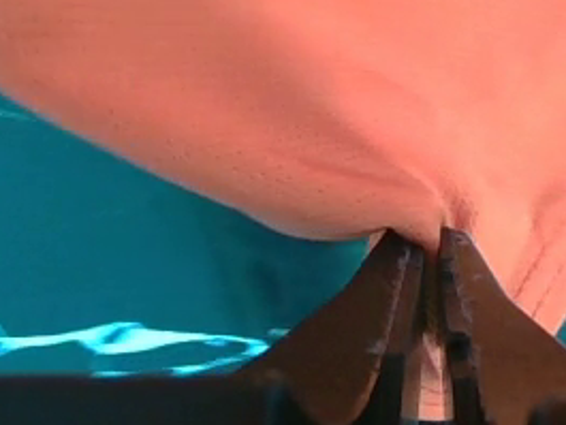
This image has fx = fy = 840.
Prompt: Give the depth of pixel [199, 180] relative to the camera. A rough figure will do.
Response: 14cm

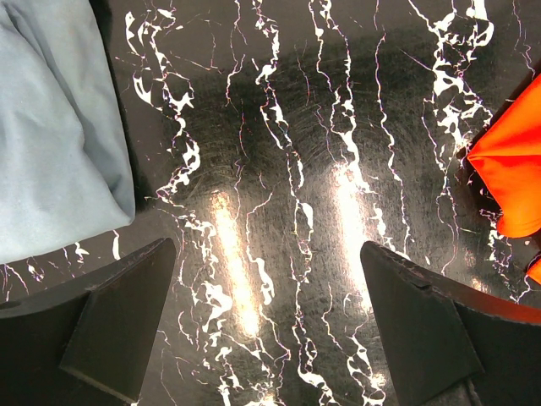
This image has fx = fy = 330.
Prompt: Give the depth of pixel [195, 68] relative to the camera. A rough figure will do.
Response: 30cm

